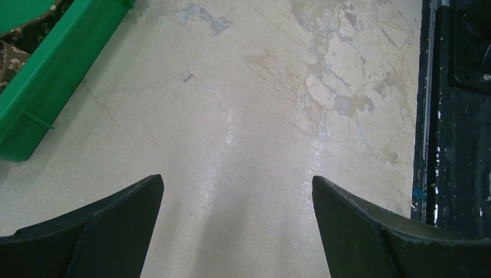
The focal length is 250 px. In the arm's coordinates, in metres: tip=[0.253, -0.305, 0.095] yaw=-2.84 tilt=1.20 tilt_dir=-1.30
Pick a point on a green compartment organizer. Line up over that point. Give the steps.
Green compartment organizer: pixel (35, 97)
Going straight down, the gripper lands at: (232, 199)
Offset right in the picture ≈ -0.154 m
Offset up in the picture ≈ 0.068 m
Picture right, in the arm's axes = (cos(yaw), sin(yaw)) = (cos(-2.84), sin(-2.84)) = (-0.955, -0.297)
Picture up, in the arm's axes = (-sin(yaw), cos(yaw)) = (0.297, -0.955)
Move = offset right × picture right + offset up × picture up = -0.154 × (-0.955, -0.297) + 0.068 × (0.297, -0.955) = (0.167, -0.019) m
New position = tip + move = (0.253, -0.305) + (0.167, -0.019) = (0.420, -0.324) m
Distance to move = √(0.167² + (-0.019)²) = 0.168 m
Lined up to begin with (within 0.02 m)? 0.168 ≥ 0.02, so no
